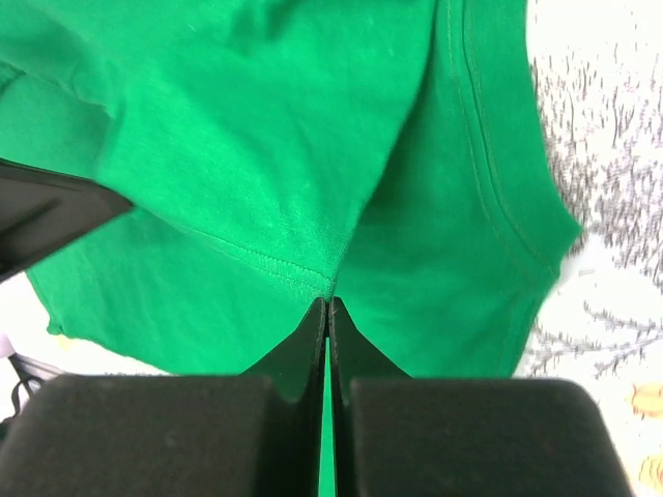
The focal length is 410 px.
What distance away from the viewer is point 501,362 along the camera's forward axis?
0.193m

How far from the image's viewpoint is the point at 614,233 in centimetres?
14.8

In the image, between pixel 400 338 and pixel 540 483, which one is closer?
pixel 540 483

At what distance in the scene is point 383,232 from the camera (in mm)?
193

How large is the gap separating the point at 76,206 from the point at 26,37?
0.173 meters

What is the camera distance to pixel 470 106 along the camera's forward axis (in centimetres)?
15.5

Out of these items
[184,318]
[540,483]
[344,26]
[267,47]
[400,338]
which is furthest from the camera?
[184,318]

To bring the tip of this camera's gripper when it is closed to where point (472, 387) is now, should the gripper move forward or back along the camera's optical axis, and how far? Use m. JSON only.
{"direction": "back", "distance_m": 0.116}

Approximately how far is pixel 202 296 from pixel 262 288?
7.1 centimetres

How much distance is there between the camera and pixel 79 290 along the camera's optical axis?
444 millimetres

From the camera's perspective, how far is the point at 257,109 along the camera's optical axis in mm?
195

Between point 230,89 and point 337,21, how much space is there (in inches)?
2.55

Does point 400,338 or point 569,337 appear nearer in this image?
point 569,337

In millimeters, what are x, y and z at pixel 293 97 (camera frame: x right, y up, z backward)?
(-18, 71, -186)

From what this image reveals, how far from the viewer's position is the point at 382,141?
0.564ft

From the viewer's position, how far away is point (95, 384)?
0.034 meters

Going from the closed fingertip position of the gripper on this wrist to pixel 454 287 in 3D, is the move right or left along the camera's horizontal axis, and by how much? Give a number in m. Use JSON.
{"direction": "right", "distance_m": 0.058}

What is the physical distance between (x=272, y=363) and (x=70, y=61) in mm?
314

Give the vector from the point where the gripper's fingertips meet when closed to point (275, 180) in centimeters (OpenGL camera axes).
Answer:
(-2.5, 5.3, -4.3)

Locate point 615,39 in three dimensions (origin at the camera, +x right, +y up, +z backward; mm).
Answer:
(90, 68, -128)

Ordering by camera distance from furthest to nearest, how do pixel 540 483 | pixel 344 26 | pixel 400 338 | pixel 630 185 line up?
1. pixel 400 338
2. pixel 344 26
3. pixel 630 185
4. pixel 540 483

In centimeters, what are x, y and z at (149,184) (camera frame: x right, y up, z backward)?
(-10.1, 3.8, -22.4)

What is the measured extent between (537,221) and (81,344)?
0.549 m

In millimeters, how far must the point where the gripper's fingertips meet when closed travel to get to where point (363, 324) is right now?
77

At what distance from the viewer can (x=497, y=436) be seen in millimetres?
31

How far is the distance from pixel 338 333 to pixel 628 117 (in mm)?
120
